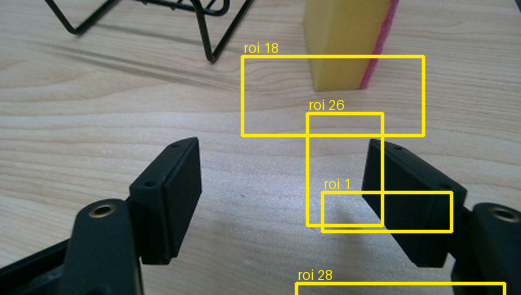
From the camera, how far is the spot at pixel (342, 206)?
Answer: 117 millimeters
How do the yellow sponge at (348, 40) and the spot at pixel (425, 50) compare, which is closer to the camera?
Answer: the yellow sponge at (348, 40)
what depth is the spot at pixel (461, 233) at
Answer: 63 millimeters
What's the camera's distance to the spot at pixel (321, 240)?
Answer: 110 millimeters
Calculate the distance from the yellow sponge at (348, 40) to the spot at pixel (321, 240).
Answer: 90 millimeters
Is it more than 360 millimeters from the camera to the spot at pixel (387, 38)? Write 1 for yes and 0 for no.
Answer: 0
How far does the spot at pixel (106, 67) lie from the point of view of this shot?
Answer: 171 millimeters
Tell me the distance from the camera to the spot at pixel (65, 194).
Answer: 125 millimeters
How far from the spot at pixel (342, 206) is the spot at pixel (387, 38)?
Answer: 123 millimeters
